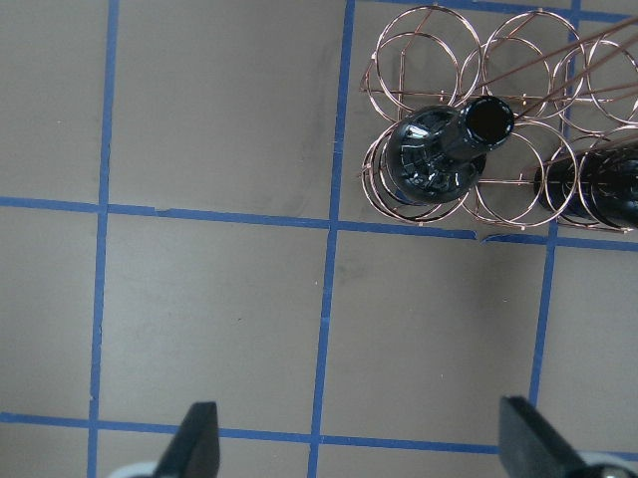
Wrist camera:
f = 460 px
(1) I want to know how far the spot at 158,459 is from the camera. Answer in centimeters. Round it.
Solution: It's about 51 cm away.
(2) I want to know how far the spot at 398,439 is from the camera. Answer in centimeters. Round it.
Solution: It's about 51 cm away.
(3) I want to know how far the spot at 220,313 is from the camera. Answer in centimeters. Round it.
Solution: It's about 50 cm away.
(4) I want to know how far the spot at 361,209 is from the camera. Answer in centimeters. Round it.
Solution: It's about 49 cm away.
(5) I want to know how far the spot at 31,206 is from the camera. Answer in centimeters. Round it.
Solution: It's about 49 cm away.
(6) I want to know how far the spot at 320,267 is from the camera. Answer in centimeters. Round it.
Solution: It's about 50 cm away.
